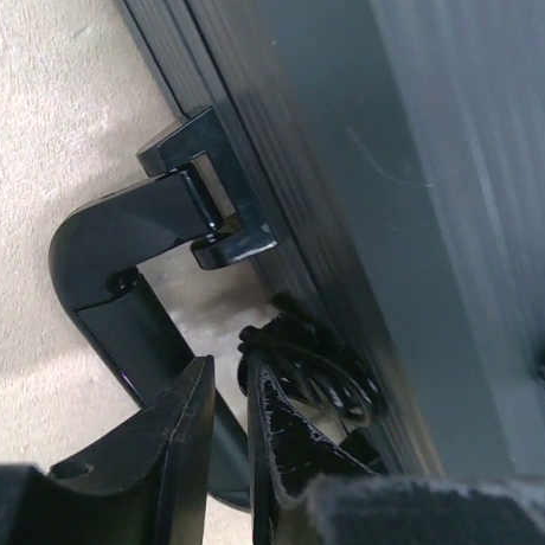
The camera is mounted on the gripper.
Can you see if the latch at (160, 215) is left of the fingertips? Yes
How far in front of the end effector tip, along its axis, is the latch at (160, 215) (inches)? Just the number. 0.7
